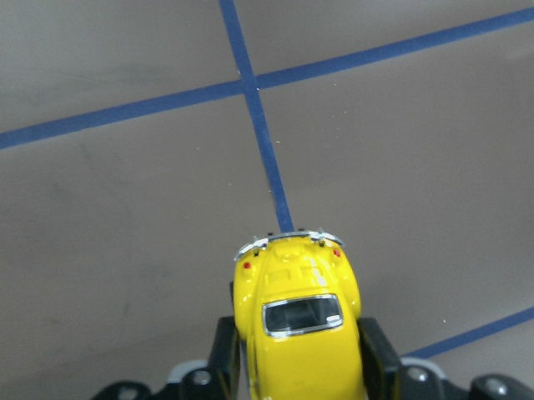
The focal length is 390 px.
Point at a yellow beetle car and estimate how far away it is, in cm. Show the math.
Position in the image: (297, 306)
Opposite edges: (235, 319), (359, 314)
Apparent size = √((359 − 235)² + (319 − 314)²) = 124 px
Real size ≈ 4.4 cm
Distance from the camera = focal length × real size ÷ apparent size = 390 × 4.4 ÷ 124 = 13.8 cm
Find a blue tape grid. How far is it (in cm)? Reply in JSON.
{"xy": [251, 83], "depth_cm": 27.5}
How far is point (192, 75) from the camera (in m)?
0.268
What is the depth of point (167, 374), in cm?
28.2
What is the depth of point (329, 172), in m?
0.288
